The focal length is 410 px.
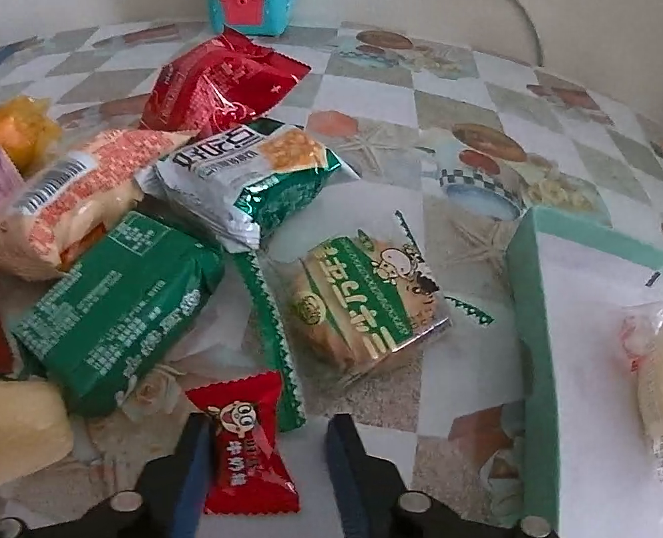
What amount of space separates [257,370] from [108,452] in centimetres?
5.8

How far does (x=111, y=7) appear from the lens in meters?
0.359

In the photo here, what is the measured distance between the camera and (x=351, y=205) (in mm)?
192

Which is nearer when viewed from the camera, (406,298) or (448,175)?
(406,298)

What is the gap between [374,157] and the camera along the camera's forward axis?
0.218 m

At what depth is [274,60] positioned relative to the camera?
192 mm

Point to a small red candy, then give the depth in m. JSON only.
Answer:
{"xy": [248, 448], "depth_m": 0.104}

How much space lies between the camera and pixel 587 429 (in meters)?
0.131

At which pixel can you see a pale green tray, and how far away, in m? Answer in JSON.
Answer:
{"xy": [535, 347], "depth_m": 0.131}

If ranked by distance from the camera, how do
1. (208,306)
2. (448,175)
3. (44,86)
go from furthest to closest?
(44,86)
(448,175)
(208,306)

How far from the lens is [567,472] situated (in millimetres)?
120

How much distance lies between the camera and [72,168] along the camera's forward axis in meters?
0.135

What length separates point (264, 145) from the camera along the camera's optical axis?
17.0 cm

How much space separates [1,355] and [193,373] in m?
0.081

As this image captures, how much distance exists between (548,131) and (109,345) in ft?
1.052

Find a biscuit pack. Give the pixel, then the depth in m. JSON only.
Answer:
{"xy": [366, 299], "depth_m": 0.134}

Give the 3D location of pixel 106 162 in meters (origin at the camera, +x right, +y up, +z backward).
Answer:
(-0.090, 0.047, -0.147)

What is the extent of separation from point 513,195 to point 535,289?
94 mm

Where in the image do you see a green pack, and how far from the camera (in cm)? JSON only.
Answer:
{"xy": [119, 313], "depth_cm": 11.6}

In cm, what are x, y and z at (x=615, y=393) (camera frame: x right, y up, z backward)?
(12.6, -4.8, -14.2)

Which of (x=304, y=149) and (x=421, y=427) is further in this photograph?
(x=304, y=149)
